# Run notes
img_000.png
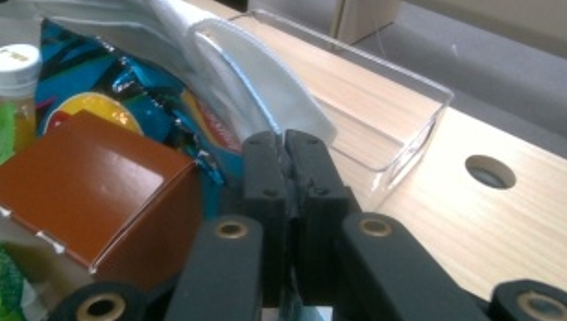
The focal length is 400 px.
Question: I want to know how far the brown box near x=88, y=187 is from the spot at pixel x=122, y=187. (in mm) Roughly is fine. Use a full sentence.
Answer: Measured point to point, the brown box near x=88, y=187 and the spot at pixel x=122, y=187 are 12 mm apart.

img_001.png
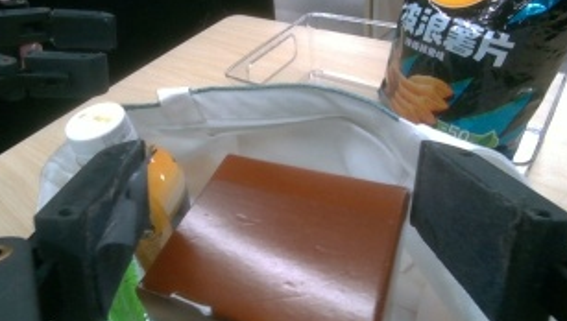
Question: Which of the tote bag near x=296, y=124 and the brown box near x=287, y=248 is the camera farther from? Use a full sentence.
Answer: Seen from the camera, of the tote bag near x=296, y=124 and the brown box near x=287, y=248 the further one is the tote bag.

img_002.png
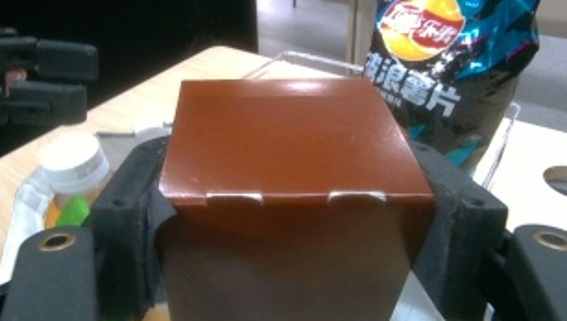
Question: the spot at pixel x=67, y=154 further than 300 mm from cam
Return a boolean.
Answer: False

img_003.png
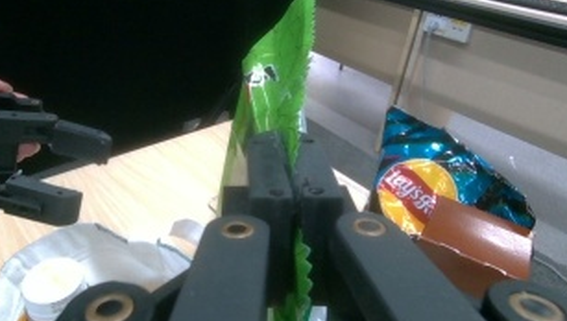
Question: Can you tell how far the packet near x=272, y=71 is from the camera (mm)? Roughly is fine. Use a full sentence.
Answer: The range from the camera to the packet near x=272, y=71 is 133 mm.

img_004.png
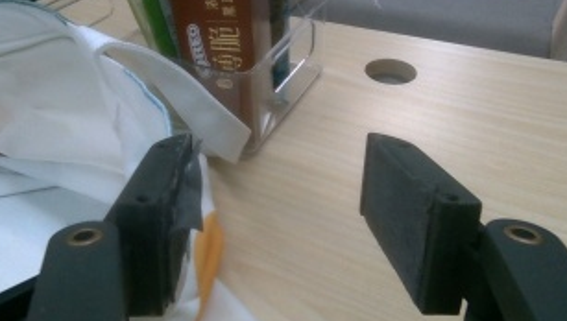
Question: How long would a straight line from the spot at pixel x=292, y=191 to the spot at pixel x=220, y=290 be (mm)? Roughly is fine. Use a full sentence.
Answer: distance from the spot at pixel x=292, y=191 to the spot at pixel x=220, y=290 is roughly 92 mm

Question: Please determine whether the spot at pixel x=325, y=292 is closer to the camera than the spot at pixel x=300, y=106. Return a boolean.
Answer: True

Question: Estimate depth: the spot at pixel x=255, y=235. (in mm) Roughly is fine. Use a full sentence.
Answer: Measured from the camera, the spot at pixel x=255, y=235 is 267 mm away.

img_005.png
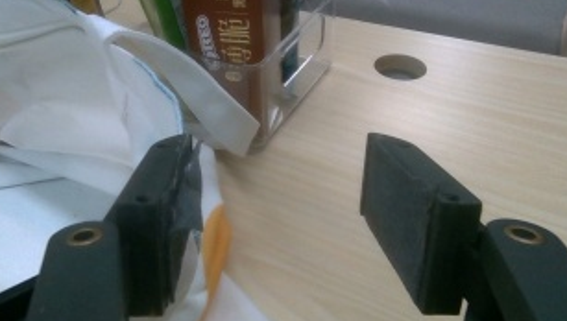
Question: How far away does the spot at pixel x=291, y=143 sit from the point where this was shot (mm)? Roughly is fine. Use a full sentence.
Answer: The distance between the lens and the spot at pixel x=291, y=143 is 325 mm.

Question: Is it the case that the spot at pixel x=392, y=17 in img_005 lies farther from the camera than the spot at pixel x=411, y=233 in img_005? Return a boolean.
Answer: True

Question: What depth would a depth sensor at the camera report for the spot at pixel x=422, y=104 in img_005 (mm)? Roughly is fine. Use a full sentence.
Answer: In camera coordinates, the spot at pixel x=422, y=104 in img_005 has a depth of 362 mm.

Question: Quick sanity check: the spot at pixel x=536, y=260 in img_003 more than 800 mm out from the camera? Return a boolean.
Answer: True

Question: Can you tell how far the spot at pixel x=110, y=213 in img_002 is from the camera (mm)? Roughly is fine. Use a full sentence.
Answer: The spot at pixel x=110, y=213 in img_002 lies at roughly 66 mm from the camera.

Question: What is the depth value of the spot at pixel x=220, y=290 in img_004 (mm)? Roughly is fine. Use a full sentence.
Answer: Relative to the camera, the spot at pixel x=220, y=290 in img_004 sits at a depth of 233 mm.

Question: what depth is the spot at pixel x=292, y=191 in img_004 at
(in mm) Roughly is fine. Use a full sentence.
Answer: Looking through the camera, the spot at pixel x=292, y=191 in img_004 is about 295 mm away.

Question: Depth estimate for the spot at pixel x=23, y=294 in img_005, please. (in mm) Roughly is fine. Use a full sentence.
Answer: Relative to the camera, the spot at pixel x=23, y=294 in img_005 sits at a depth of 59 mm.

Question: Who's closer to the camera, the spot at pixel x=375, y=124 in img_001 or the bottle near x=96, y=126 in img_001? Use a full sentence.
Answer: Comparing how far the spot at pixel x=375, y=124 in img_001 and the bottle near x=96, y=126 in img_001 are from the camera, the nearer is the bottle near x=96, y=126 in img_001.

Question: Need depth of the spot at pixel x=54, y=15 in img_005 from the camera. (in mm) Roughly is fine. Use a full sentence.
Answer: The spot at pixel x=54, y=15 in img_005 is at a depth of 215 mm.

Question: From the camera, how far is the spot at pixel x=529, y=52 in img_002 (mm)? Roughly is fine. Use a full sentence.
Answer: Looking through the camera, the spot at pixel x=529, y=52 in img_002 is about 279 mm away.

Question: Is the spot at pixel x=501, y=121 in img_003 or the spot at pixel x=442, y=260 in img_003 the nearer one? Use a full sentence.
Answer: Of the spot at pixel x=501, y=121 in img_003 and the spot at pixel x=442, y=260 in img_003, the one in front from the camera's view is the spot at pixel x=442, y=260 in img_003.

